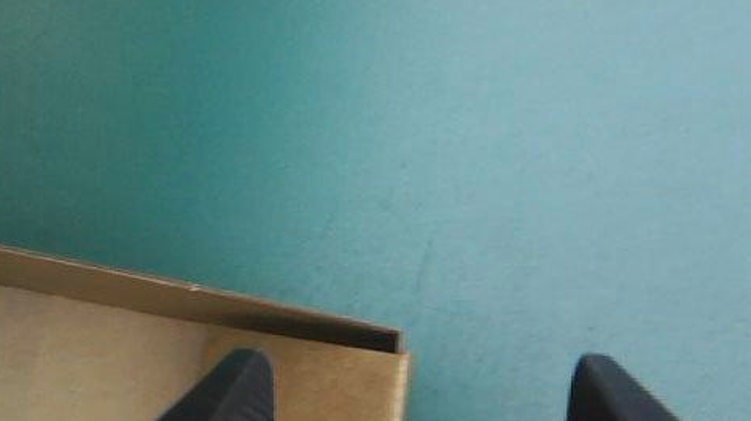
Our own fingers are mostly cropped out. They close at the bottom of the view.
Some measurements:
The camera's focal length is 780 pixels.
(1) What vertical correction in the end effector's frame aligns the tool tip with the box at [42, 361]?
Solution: Down 10.9cm
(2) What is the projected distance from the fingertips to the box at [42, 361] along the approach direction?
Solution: 18.6cm
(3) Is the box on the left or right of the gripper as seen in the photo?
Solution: Left
